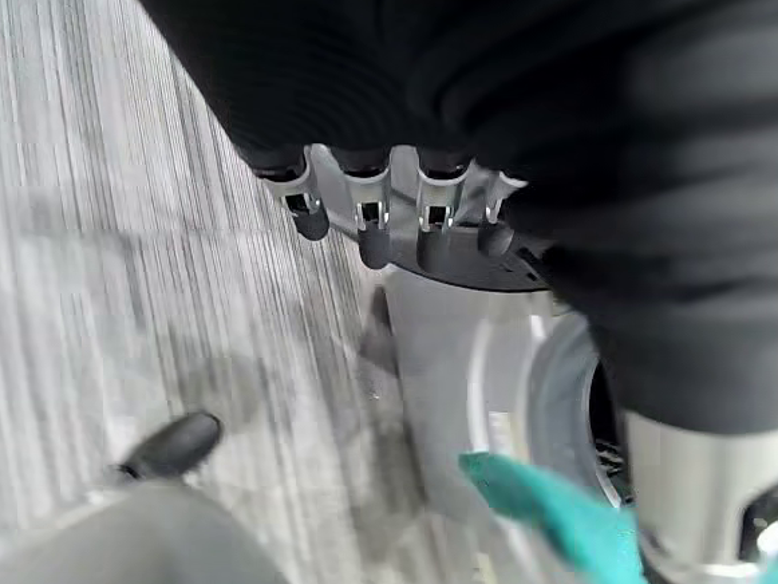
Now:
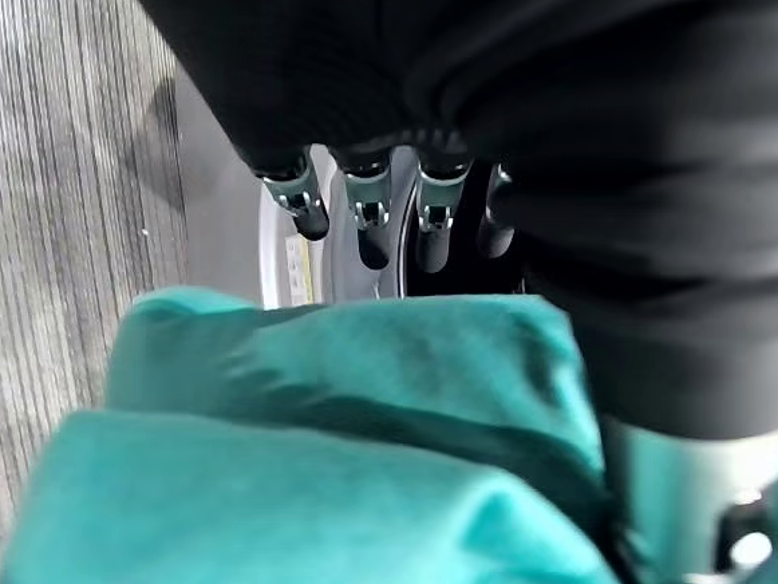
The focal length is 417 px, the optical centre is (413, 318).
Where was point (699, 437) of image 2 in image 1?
on the gripper
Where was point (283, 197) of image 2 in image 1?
on the gripper
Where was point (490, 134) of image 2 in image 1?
on the gripper
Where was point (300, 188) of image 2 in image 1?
on the gripper
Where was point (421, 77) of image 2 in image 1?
on the gripper
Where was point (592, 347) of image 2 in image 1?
on the gripper
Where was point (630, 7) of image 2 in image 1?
on the gripper
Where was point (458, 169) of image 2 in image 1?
on the gripper
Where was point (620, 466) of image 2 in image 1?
on the gripper
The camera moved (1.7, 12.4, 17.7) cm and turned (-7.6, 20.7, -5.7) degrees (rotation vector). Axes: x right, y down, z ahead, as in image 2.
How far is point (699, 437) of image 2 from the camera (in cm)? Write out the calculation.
In image 1: it moves with the camera, so can't triangulate
Estimated depth ≈ 6.5 cm
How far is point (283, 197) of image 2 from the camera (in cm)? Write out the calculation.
In image 1: it moves with the camera, so can't triangulate
Estimated depth ≈ 14.0 cm
